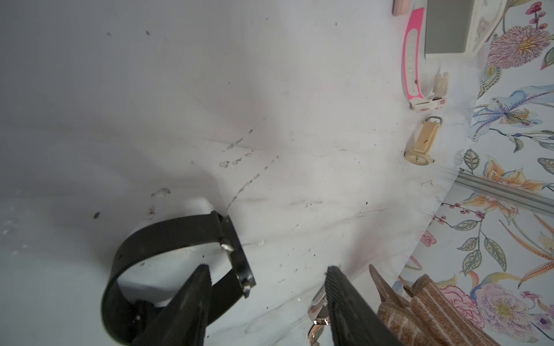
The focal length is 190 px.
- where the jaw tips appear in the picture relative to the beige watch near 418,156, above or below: Below.
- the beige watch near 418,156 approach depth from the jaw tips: 0.186 m.
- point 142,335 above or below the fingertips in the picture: Below.
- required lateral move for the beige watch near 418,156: Right.
